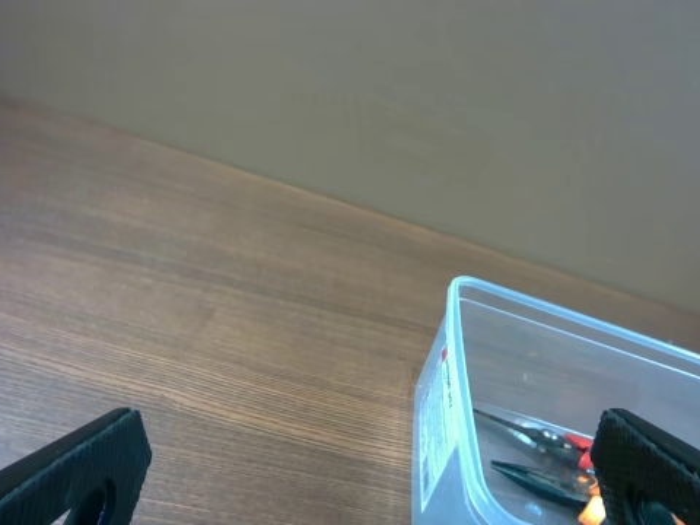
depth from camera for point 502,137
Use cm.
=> 57 cm
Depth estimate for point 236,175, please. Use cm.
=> 60 cm
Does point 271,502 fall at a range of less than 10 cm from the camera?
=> no
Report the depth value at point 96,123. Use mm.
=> 603 mm
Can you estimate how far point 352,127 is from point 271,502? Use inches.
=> 17 in
